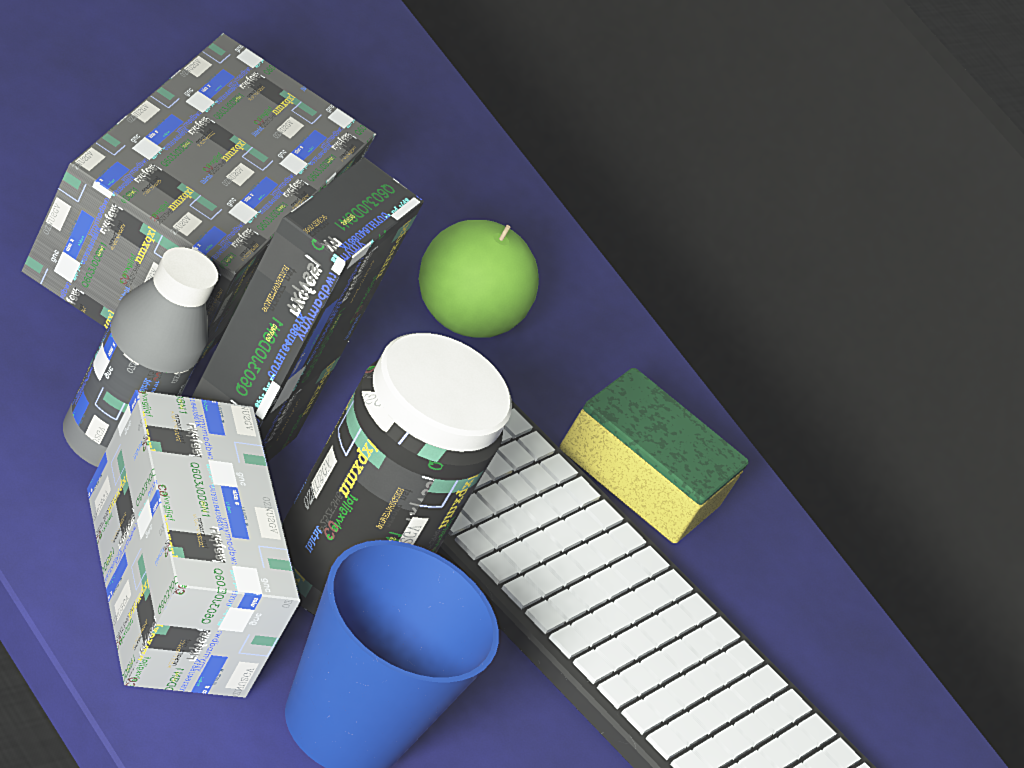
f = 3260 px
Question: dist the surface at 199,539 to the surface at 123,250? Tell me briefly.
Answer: Around 0.23 m, point to point.

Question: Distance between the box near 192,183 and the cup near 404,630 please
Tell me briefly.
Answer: 0.29 m or so.

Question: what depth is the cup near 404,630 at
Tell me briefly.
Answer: The depth is 1.65 m.

